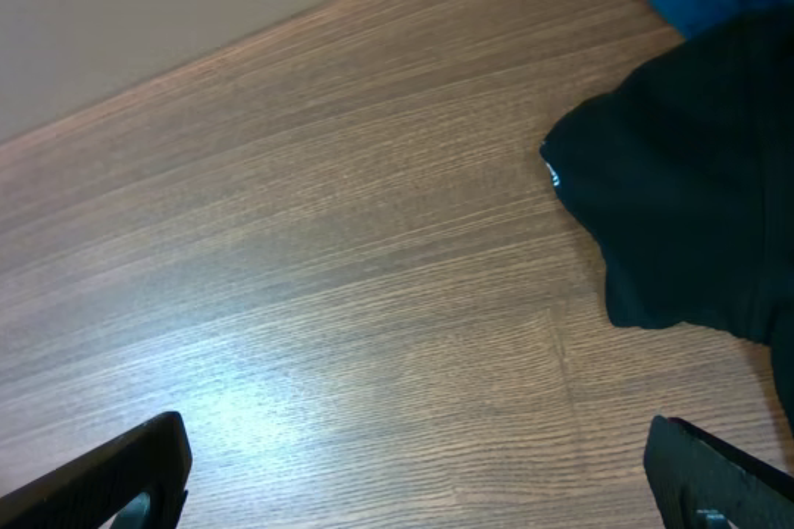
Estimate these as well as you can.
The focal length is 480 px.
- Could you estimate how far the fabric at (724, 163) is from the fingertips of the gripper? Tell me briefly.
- The fabric at (724, 163) is located 0.247 meters from the end effector's fingertips.
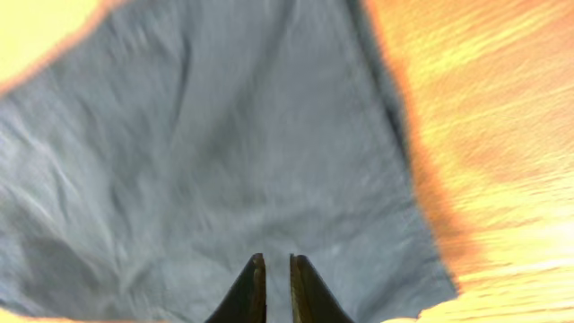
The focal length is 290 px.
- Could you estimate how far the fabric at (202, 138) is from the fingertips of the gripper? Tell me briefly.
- The fabric at (202, 138) is located 0.150 meters from the end effector's fingertips.
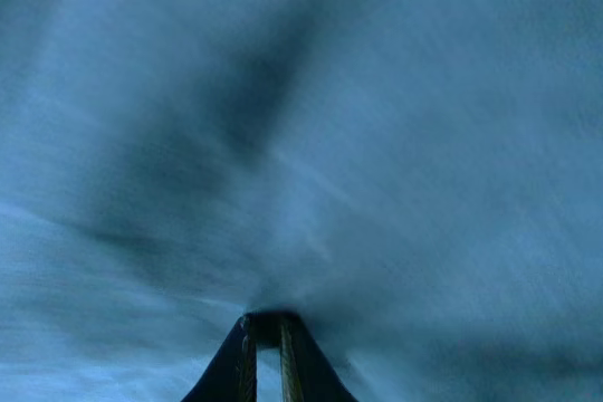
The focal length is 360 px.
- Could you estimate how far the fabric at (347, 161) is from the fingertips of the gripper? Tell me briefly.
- The fabric at (347, 161) is located 0.051 meters from the end effector's fingertips.
